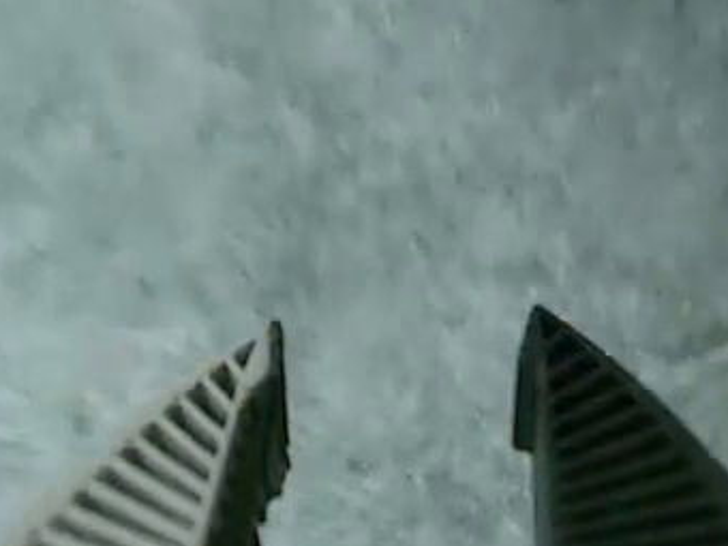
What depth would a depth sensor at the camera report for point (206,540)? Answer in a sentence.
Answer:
From where the picture was taken, point (206,540) is about 0.093 m away.
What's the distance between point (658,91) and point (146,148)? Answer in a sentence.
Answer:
As the crow flies, point (658,91) to point (146,148) is 0.129 m.
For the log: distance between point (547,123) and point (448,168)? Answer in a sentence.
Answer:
In the real scene, point (547,123) and point (448,168) are separated by 0.027 m, point to point.
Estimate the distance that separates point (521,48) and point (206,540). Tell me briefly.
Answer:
Straight-line distance, point (521,48) to point (206,540): 0.173 m.
